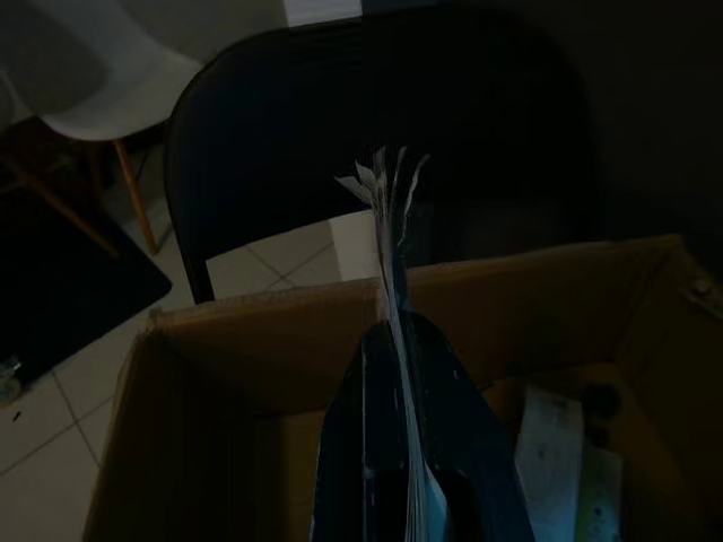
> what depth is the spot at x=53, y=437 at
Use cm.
89.8cm.
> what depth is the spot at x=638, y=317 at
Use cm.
37.1cm.
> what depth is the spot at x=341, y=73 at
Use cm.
38.5cm.
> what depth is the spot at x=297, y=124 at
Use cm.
39.0cm.
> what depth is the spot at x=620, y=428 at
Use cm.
38.1cm.
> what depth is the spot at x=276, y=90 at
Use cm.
38.0cm.
